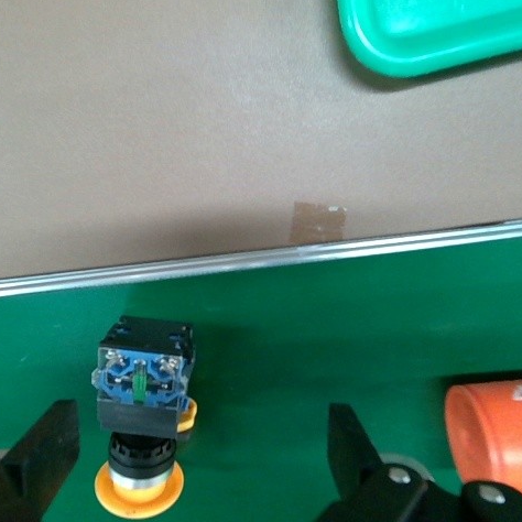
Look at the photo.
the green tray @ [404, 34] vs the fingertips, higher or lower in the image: higher
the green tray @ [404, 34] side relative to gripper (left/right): right
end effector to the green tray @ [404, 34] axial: 6.6 centimetres
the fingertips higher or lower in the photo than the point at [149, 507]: higher
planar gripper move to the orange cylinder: right by 11.2 centimetres / down by 0.1 centimetres
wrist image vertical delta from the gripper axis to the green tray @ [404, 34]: up by 16.5 centimetres
